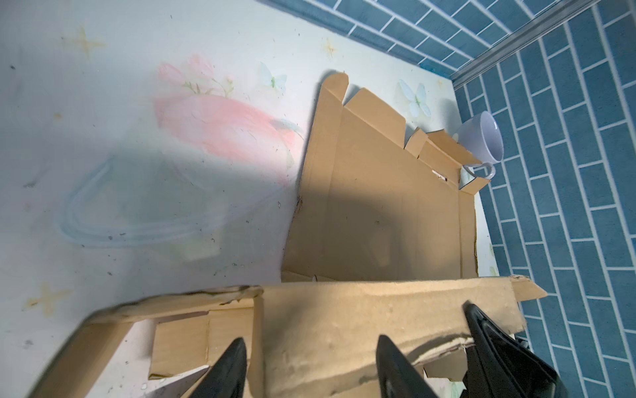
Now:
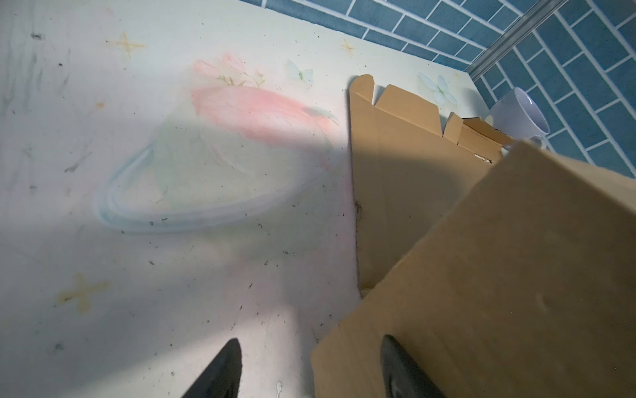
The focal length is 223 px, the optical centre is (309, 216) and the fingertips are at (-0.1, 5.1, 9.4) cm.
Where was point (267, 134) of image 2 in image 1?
[229, 149]
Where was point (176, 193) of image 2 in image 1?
[134, 209]
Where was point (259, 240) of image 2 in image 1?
[211, 253]
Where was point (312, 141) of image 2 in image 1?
[274, 157]
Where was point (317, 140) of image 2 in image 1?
[279, 155]
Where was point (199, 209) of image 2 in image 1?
[156, 224]
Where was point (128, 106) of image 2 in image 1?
[87, 117]
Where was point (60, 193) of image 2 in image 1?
[20, 209]
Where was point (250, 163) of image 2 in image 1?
[210, 179]
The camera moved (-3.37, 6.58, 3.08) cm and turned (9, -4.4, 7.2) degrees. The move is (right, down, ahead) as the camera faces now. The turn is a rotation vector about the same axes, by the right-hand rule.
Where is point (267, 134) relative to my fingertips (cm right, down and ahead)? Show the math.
Same point in image 1: (229, 149)
Lens distortion: small
Without the rotation = (229, 149) rotated by (-9, 4.4, -7.2) degrees = (245, 196)
Shift in y = 196 - 134 = 62 px
Pixels from centre = 196 - 216 = -20 px
Depth = (focal length * move down - pixels from centre * move ahead) / shift = (223 * 6.58 - (-20) * 3.08) / 62 = (1467.34 - (-61.6)) / 62 = 1528.94 / 62 = 24.7 cm
Right of the camera ~ -4.6 cm
Down from the camera ~ -8.5 cm
From the fingertips = (right, down, depth) - fingertips = (-4.6, -8.5, 24.7) - (-0.1, 5.1, 9.4) = (-4.5, -13.6, 15.3) cm
Between the fingers? no
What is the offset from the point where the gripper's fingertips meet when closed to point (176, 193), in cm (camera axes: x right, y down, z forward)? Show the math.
Same point in image 1: (134, 209)
Lens distortion: small
Without the rotation = (134, 209) rotated by (-9, 4.4, -7.2) degrees = (160, 264)
Shift in y = 264 - 193 = 71 px
Pixels from centre = 264 - 216 = 48 px
Depth = (focal length * move down - pixels from centre * move ahead) / shift = (223 * 6.58 - 48 * 3.08) / 71 = (1467.34 - 147.84) / 71 = 1319.5 / 71 = 18.6 cm
Right of the camera = (x - centre x) * depth / focal length = (176 - 309) * 18.6 / 223 = -11.1 cm
Down from the camera = (y - centre y) * depth / focal length = (193 - 216) * 18.6 / 223 = -1.9 cm
From the fingertips = (right, down, depth) - fingertips = (-11.1, -1.9, 18.6) - (-0.1, 5.1, 9.4) = (-11.0, -7.0, 9.2) cm
Between the fingers? no
